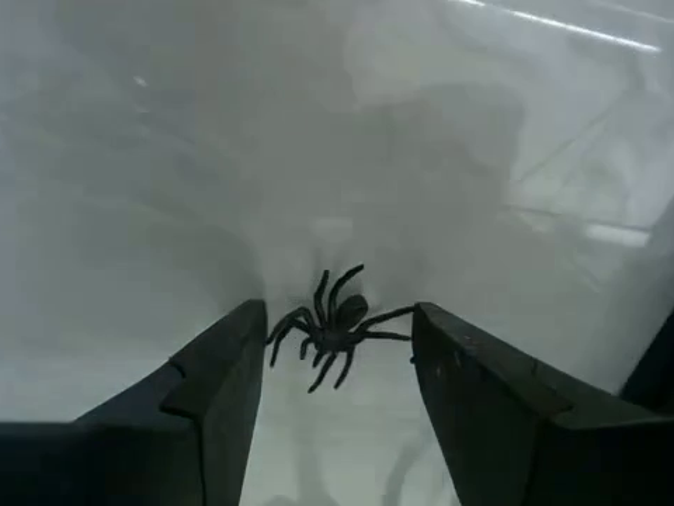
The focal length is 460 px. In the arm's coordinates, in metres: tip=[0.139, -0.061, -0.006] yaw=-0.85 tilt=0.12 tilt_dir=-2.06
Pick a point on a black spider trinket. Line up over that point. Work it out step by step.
Black spider trinket: pixel (336, 335)
Where the gripper would land: (349, 324)
Offset right in the picture ~ -0.003 m
Offset up in the picture ~ -0.003 m
Picture right, in the arm's axes = (cos(yaw), sin(yaw)) = (cos(-0.85), sin(-0.85)) = (0.660, -0.751)
Picture up, in the arm's axes = (-sin(yaw), cos(yaw)) = (0.751, 0.660)
Move = offset right * picture right + offset up * picture up = -0.003 * (0.660, -0.751) + (-0.003) * (0.751, 0.660) = (-0.004, 0.000) m
New position = tip + move = (0.139, -0.061) + (-0.004, 0.000) = (0.135, -0.061) m
Length of the move = sqrt((-0.004)**2 + 0.000**2) = 0.004 m
Lined up before the move (within 0.02 m)? 0.004 < 0.02, so yes
